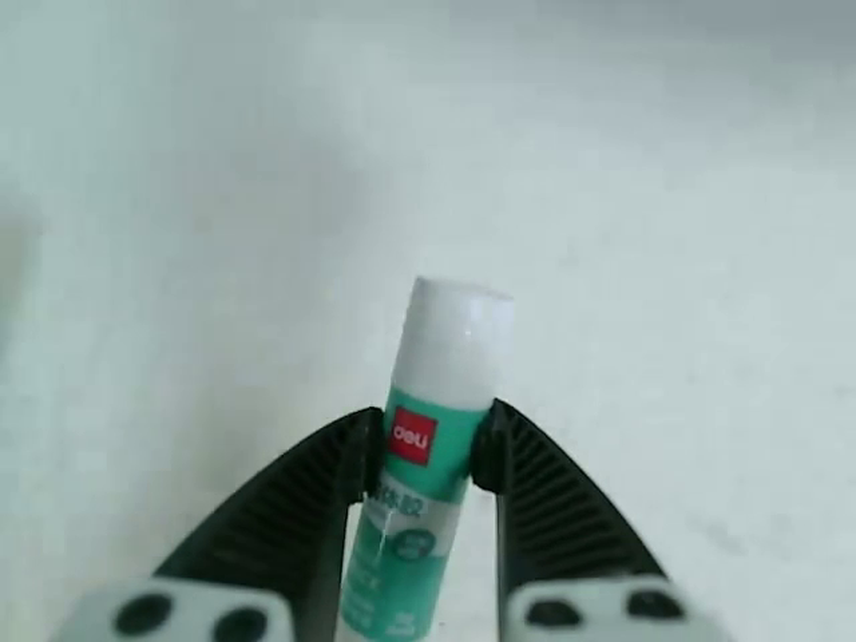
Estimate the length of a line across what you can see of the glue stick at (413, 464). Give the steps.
Physical size ≈ 2.0 cm
Edges: (384, 457), (469, 477)
Size in pixels = √((469 - 384)² + (477 - 457)²) = 87 px
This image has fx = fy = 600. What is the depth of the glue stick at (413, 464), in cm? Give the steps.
Distance = focal length · physical size / size in pixels = 600 · 2.0 / 87 = 13.8 cm
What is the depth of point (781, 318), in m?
0.216
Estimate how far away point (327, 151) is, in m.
0.218
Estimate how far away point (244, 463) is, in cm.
22.7
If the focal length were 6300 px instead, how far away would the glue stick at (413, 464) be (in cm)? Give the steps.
Distance = focal length · physical size / size in pixels = 6300 · 2.0 / 87 = 144.8 cm
